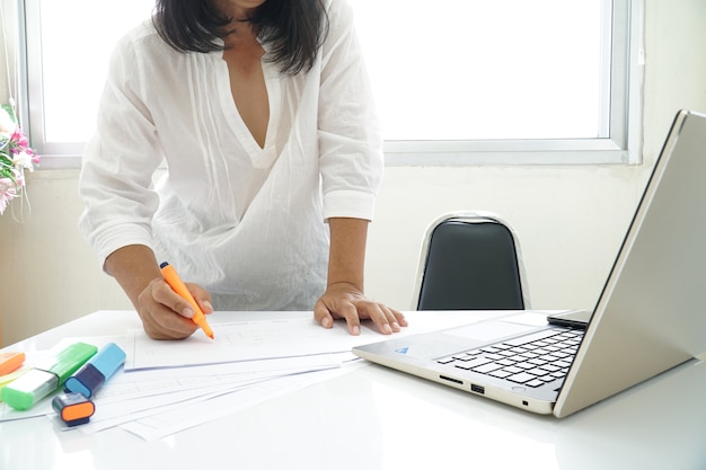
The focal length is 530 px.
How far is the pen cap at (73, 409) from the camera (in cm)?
42.2
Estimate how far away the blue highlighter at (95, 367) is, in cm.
49.9
